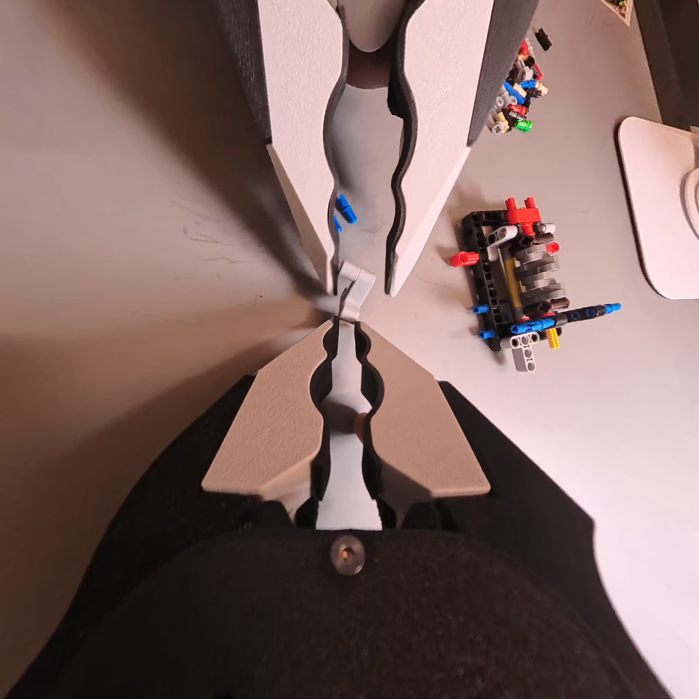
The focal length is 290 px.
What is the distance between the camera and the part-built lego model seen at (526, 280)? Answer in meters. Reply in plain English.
The depth is 0.173 meters.
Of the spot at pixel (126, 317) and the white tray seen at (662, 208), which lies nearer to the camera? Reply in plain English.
The spot at pixel (126, 317), by the look of it.
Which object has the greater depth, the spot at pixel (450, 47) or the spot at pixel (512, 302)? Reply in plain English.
The farther one is the spot at pixel (512, 302).
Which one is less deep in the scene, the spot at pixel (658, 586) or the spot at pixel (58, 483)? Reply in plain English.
It's the spot at pixel (58, 483).
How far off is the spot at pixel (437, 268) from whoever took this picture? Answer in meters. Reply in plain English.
Somewhere near 0.182 meters.
